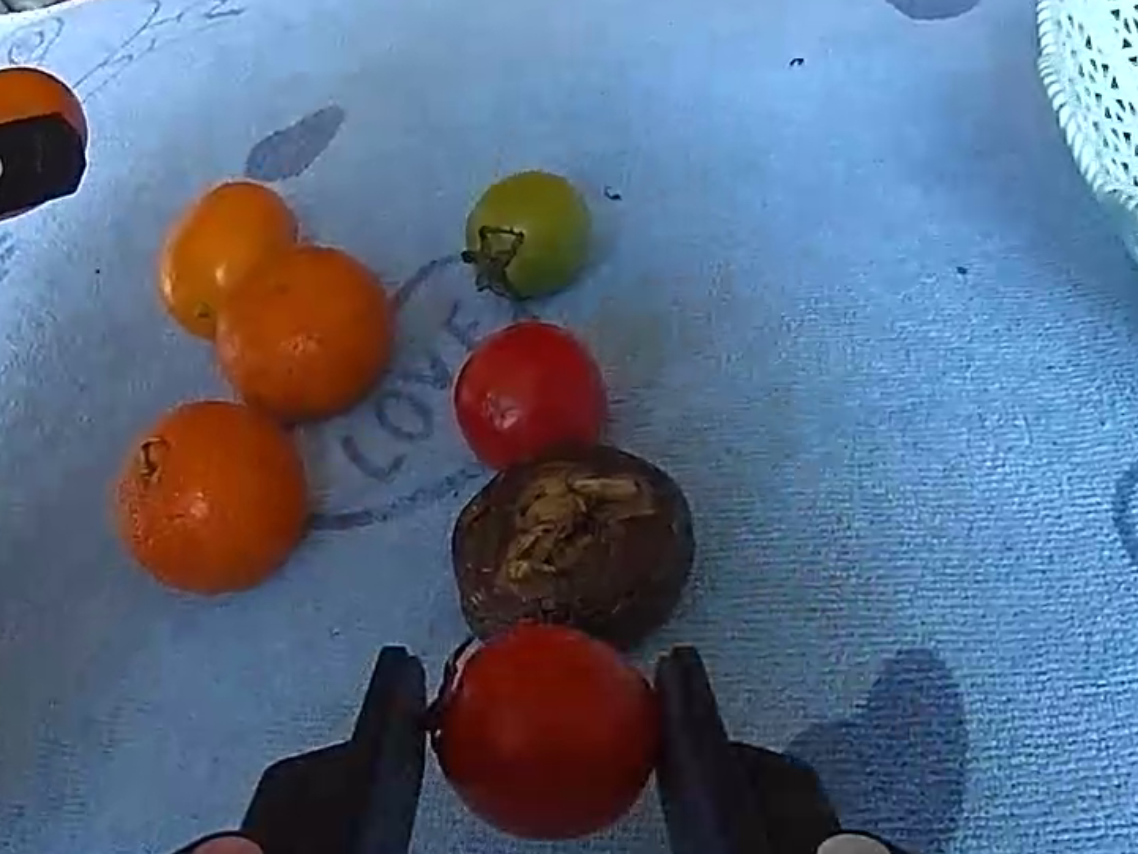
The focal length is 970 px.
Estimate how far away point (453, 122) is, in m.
0.281
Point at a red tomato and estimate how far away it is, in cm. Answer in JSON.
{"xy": [548, 731], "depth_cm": 10.7}
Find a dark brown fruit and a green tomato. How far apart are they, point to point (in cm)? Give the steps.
Dark brown fruit: at (572, 543), depth ≈ 15.3 cm
Green tomato: at (529, 231), depth ≈ 20.9 cm
Offset across the image ≈ 6.2 cm
Depth offset = 20.9 - 15.3 = 5.6 cm
Straight-line distance = √(offset across the image² + depth offset²) = √(6.2² + 5.6²) = 8.4 cm
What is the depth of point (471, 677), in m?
0.113
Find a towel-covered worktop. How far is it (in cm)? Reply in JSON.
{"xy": [936, 381], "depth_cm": 18.2}
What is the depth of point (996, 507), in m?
0.162
